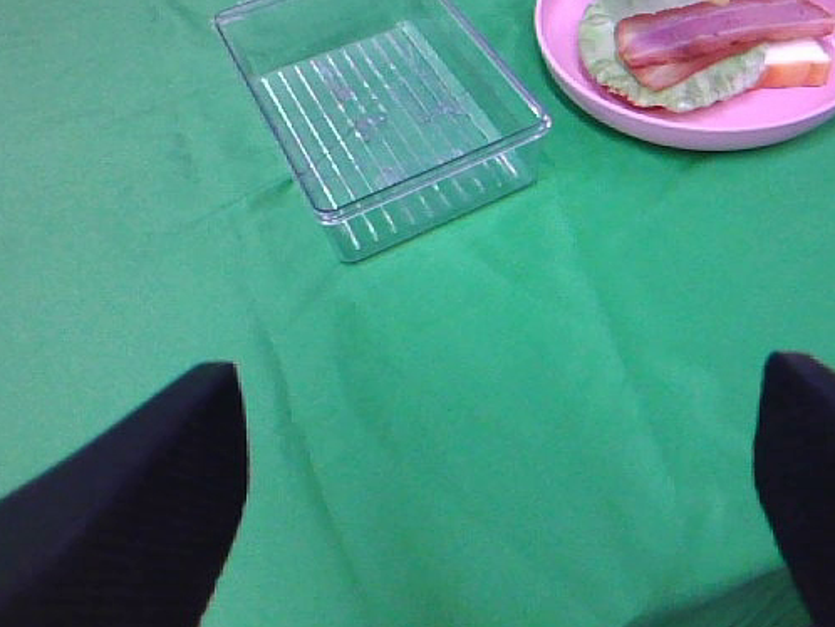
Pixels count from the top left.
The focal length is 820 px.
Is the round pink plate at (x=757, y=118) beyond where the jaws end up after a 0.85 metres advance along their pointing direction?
No
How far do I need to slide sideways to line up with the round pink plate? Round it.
Right 0.16 metres
